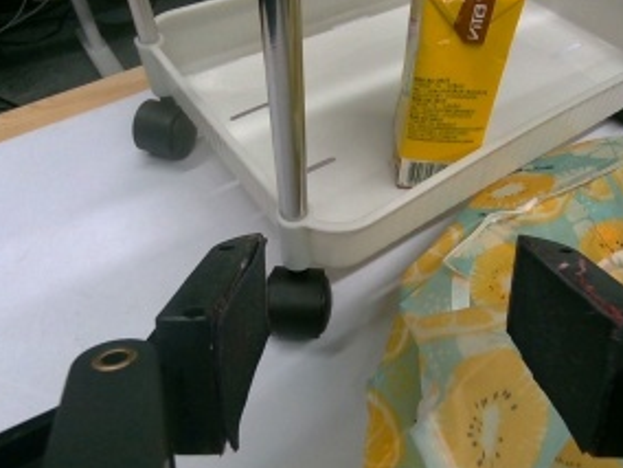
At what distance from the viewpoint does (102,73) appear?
58.54 inches

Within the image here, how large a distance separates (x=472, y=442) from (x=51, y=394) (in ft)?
0.675

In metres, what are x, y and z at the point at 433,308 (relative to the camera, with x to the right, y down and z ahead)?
(0.048, 0.029, 0.183)

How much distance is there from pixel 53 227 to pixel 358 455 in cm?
22.4

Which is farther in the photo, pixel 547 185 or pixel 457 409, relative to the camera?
pixel 547 185

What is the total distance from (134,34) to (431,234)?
1.632 m

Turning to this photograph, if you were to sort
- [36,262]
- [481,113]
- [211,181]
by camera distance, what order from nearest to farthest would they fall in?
[481,113]
[36,262]
[211,181]

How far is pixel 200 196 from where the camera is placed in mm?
315

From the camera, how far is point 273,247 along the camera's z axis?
29.0 centimetres

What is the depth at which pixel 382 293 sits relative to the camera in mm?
269

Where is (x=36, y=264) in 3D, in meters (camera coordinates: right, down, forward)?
(-0.158, 0.018, 0.284)

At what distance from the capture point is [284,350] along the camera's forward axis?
0.249m

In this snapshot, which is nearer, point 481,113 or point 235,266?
point 235,266

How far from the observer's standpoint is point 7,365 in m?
0.248

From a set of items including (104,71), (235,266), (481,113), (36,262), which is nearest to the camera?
(235,266)

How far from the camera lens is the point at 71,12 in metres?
1.738

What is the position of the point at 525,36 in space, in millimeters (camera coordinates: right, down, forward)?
(167, -154, 362)

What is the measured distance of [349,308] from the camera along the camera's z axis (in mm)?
263

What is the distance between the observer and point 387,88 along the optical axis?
323 millimetres

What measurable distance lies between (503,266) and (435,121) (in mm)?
76

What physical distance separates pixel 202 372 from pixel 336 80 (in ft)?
0.944

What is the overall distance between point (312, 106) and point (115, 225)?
14.4cm
